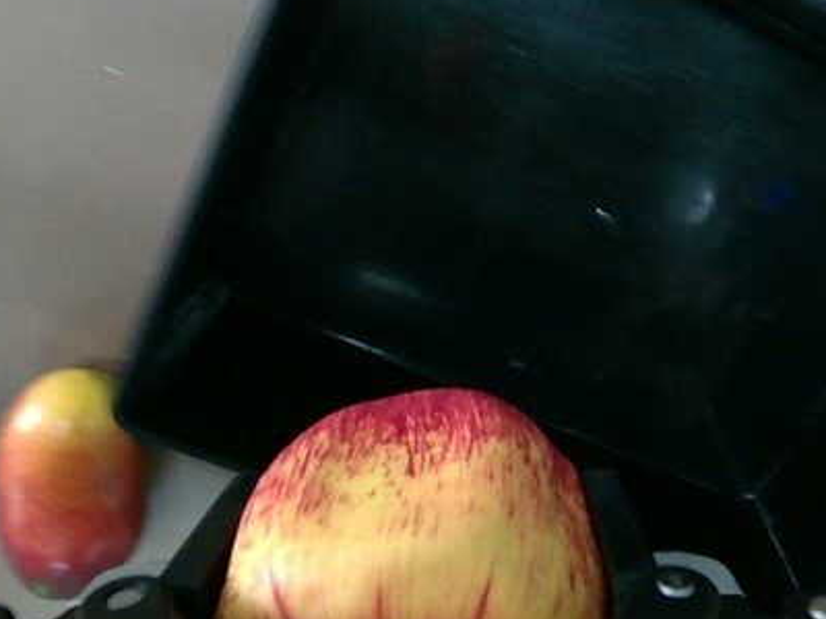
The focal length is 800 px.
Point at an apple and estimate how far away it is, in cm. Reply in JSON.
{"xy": [418, 554], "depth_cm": 11.8}
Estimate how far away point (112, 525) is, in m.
0.37
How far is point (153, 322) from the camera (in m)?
0.27
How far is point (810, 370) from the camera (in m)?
0.41
